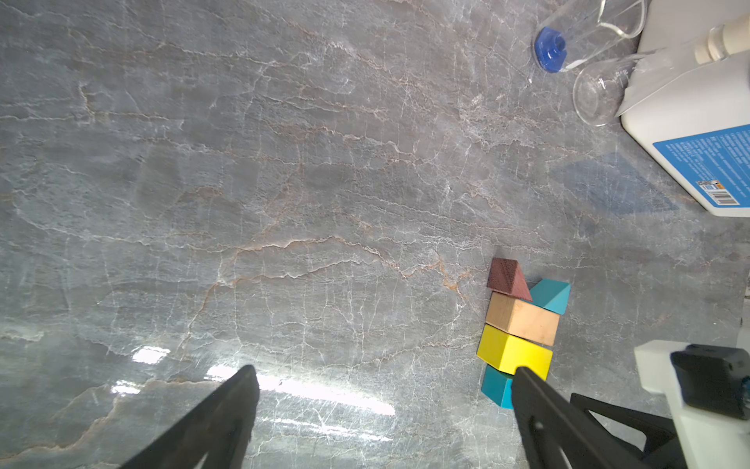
Estimate how far the yellow cube sits to the left or right of the gripper tips.
10.7 cm to the right
What is the depth gap between the gripper fingertips and the yellow cube, along the approach direction only?
approx. 9.5 cm
